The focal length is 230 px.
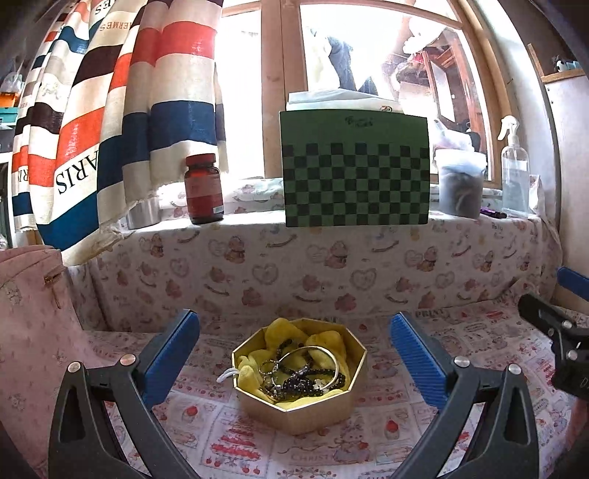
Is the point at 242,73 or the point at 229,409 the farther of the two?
the point at 242,73

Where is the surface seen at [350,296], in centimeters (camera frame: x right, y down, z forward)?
(7.9, 6.9, 30.3)

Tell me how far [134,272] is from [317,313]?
0.315 m

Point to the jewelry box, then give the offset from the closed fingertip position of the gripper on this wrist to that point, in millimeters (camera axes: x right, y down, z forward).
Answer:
[299, 374], offset (6, 84, 56)

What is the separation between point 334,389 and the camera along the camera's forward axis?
155 mm

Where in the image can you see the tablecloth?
(331, 453)

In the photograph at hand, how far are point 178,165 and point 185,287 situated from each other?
7.22 inches

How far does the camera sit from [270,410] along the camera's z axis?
13.6 centimetres

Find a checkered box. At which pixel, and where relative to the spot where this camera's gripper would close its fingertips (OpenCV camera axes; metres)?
(356,170), offset (0.069, -0.117, 0.099)

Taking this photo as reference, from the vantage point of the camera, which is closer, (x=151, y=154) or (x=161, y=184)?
(x=151, y=154)

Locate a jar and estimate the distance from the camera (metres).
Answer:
[204,189], 0.300 metres

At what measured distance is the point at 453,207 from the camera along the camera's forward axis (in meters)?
0.290

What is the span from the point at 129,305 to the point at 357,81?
0.977 metres

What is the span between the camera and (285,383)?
0.177 m

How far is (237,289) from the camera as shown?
313mm

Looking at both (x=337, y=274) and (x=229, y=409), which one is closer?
(x=229, y=409)

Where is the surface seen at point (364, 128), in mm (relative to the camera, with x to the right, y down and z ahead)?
(77, -128, 213)

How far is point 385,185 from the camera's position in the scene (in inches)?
9.15

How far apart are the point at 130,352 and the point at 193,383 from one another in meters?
0.141

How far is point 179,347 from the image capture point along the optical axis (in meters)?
0.080

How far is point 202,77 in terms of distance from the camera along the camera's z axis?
0.235 metres
